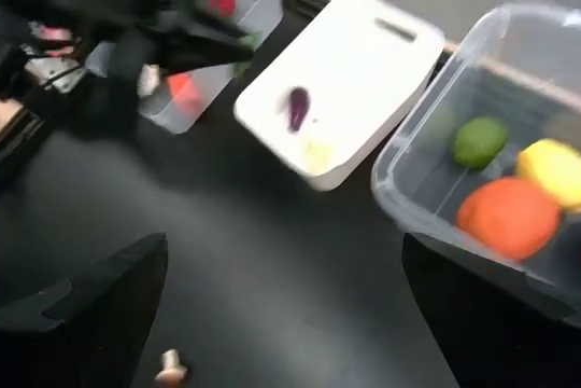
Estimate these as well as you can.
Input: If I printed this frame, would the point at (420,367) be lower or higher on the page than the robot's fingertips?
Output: lower
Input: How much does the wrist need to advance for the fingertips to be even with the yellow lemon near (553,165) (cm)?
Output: 20.6
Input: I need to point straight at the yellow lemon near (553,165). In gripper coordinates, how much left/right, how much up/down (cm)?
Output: right by 25.3; down by 3.0
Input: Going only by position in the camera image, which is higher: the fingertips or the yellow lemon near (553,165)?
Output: the yellow lemon near (553,165)
